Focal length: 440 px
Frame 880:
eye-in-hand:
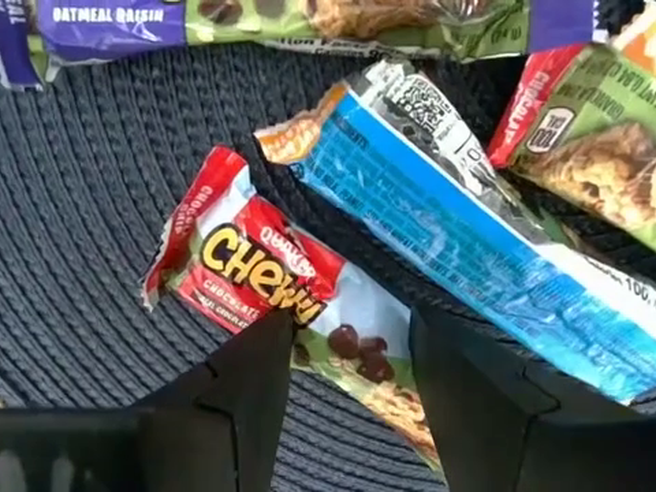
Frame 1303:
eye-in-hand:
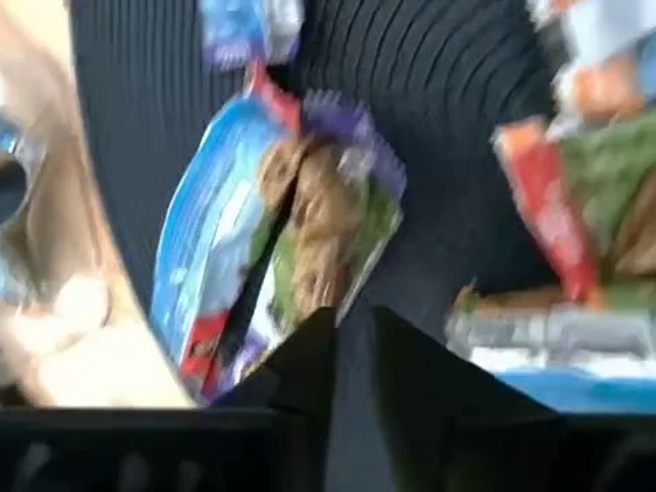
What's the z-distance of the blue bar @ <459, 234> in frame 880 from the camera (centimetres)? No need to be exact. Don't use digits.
Ten centimetres

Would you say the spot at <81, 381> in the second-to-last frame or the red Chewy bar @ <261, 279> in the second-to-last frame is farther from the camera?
The spot at <81, 381> in the second-to-last frame

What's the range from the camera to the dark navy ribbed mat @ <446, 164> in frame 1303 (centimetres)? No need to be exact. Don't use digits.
Twelve centimetres

